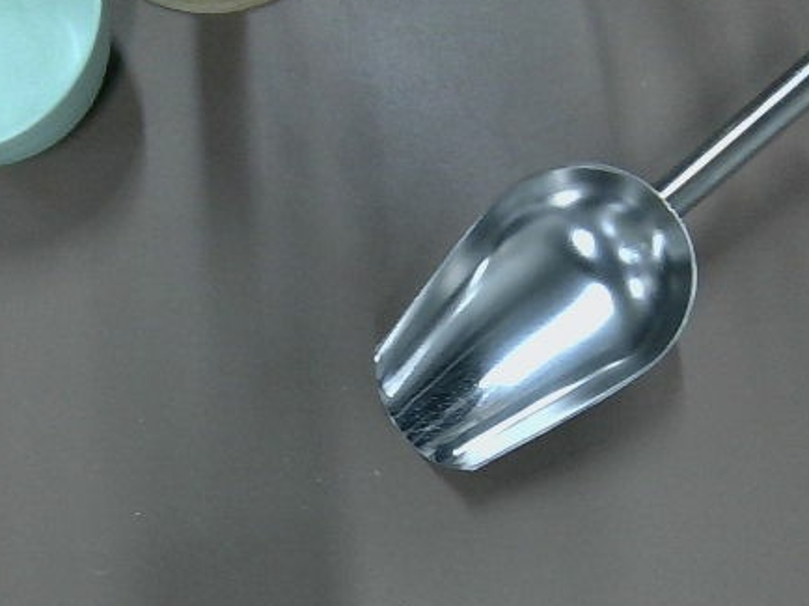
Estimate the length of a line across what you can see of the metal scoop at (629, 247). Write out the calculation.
True size ~ 8.1 cm
Edges: (552, 169), (689, 307)
Size in the image = sqrt((689 - 552)**2 + (307 - 169)**2) = 194 px
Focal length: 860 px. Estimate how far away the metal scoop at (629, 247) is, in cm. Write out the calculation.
Distance = focal length * true size / size in the image = 860 * 8.1 / 194 = 35.9 cm
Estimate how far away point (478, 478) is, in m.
0.394
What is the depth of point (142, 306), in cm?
41.7
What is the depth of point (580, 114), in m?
0.410
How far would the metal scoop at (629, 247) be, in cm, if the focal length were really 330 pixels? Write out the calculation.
Distance = focal length * true size / size in the image = 330 * 8.1 / 194 = 13.8 cm
